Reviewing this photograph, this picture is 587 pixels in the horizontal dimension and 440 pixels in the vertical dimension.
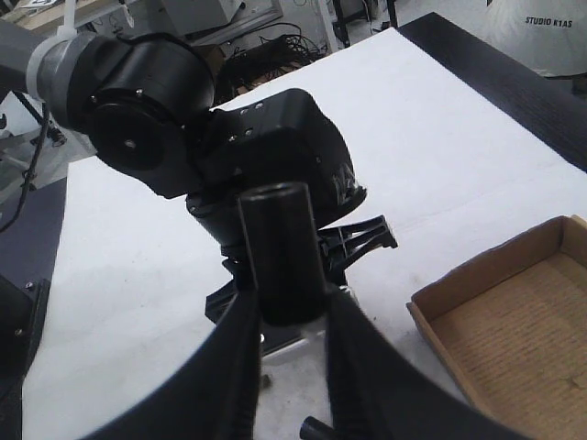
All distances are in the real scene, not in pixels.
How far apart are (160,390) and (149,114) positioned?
0.653 feet

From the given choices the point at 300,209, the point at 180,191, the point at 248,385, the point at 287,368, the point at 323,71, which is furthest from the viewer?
the point at 323,71

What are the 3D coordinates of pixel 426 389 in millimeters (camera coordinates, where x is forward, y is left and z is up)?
(74, -22, -31)

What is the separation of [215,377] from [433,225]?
399mm

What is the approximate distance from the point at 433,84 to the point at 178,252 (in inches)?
15.72

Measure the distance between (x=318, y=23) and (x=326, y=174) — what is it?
256.9 cm

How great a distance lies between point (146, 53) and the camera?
264mm

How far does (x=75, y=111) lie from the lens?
10.30 inches

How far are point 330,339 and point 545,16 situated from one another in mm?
1463

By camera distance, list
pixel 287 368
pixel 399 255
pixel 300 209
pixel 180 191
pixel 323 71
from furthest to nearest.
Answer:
pixel 323 71
pixel 399 255
pixel 287 368
pixel 180 191
pixel 300 209

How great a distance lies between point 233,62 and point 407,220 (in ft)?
6.02

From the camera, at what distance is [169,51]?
269mm

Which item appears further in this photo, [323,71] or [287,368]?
[323,71]

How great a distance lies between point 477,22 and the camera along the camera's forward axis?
2.02 meters

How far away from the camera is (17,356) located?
19.29 inches

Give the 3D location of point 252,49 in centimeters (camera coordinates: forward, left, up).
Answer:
(214.2, 19.5, 71.2)

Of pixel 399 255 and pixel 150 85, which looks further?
pixel 399 255

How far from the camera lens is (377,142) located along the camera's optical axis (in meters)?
0.56

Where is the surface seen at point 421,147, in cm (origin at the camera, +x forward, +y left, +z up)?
(53.2, -15.1, 6.1)

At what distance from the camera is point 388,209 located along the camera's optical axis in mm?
479

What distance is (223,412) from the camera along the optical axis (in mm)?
66

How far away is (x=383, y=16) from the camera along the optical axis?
235.0cm
